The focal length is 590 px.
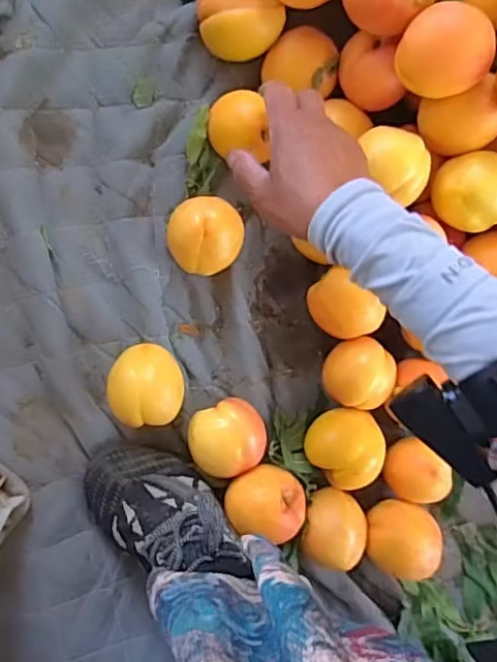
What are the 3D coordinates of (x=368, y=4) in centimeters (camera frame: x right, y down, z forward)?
(8.4, -23.4, 42.3)

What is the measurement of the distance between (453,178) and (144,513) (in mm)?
362

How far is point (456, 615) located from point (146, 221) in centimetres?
46.3

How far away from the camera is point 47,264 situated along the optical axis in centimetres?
47.6

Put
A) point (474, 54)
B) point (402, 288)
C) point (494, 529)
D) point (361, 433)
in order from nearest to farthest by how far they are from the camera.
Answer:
point (402, 288) → point (474, 54) → point (361, 433) → point (494, 529)

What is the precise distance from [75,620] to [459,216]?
46.2 cm

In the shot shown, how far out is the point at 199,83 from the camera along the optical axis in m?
0.509

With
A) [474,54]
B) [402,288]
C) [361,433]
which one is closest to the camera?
[402,288]

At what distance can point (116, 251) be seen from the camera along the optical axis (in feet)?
1.638

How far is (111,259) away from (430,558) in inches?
14.73

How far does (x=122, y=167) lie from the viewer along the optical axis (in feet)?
1.641

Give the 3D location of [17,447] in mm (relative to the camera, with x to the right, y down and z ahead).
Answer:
(-196, 98, 484)

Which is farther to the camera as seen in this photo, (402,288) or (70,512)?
(70,512)

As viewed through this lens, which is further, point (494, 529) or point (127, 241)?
point (494, 529)

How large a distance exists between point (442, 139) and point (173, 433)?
0.326 metres

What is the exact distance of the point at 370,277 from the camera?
0.357 metres

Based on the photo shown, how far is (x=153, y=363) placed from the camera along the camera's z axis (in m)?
0.481

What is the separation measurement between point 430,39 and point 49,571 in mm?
505

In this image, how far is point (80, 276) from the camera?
0.491 meters

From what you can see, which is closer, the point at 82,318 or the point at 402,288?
the point at 402,288

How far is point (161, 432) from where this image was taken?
51.9cm

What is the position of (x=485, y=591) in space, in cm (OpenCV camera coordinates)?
(22.0, 24.5, 58.9)

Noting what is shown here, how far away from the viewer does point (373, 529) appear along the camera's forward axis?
529mm
